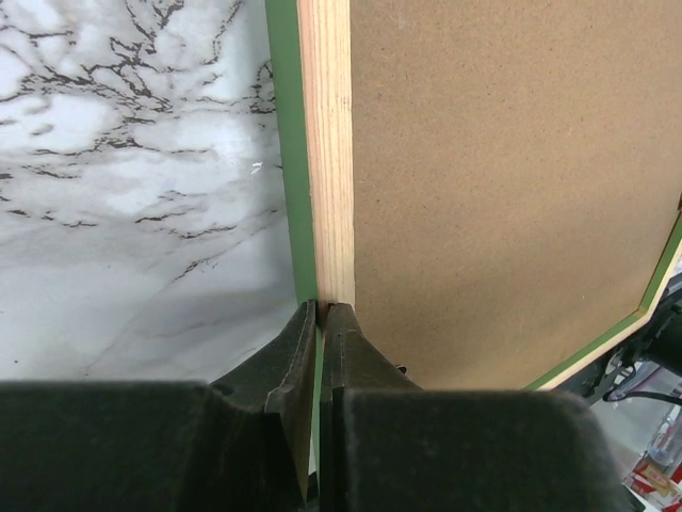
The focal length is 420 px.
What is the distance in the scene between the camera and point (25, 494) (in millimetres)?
29

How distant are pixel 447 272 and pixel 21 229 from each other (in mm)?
156

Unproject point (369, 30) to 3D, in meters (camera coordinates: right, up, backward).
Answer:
(0.007, 0.067, -0.120)

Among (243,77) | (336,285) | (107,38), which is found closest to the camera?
(107,38)

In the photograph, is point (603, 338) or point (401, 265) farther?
point (603, 338)

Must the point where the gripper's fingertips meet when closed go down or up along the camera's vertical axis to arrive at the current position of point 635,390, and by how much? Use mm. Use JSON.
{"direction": "down", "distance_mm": 137}

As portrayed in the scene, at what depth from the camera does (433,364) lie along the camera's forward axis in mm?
221

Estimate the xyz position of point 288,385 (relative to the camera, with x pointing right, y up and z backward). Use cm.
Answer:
(-1.0, -2.3, -7.8)

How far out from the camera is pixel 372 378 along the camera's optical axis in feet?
0.267

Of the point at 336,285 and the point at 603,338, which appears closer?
the point at 336,285

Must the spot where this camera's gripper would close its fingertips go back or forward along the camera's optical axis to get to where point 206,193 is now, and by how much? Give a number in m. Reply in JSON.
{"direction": "back", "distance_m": 0.023}

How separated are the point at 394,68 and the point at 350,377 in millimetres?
97

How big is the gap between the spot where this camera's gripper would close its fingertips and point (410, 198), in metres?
0.054

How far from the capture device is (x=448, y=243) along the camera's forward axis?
0.182 metres

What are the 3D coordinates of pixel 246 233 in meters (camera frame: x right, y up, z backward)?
(-0.033, 0.009, -0.140)

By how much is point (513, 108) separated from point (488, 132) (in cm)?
1.5

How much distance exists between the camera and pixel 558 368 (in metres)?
0.320

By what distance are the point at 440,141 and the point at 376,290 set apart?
0.063 meters

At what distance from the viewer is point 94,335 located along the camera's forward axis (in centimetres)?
12.7

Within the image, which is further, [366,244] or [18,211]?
[366,244]

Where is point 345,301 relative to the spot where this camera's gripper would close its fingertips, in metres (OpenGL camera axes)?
(0.007, 0.004, -0.004)

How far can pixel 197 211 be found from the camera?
0.128m

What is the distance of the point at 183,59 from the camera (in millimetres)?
107

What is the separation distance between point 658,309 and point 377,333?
39.4 centimetres

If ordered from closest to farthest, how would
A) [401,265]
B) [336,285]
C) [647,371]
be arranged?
1. [336,285]
2. [401,265]
3. [647,371]

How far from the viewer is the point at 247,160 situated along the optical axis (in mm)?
129

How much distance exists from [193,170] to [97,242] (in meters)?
0.033
